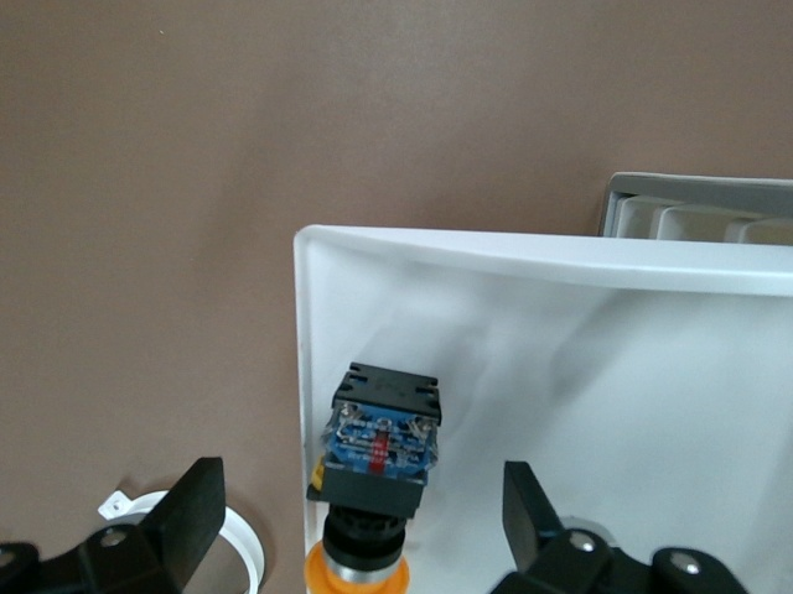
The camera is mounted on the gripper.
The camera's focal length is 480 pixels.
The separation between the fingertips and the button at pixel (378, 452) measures 2cm.
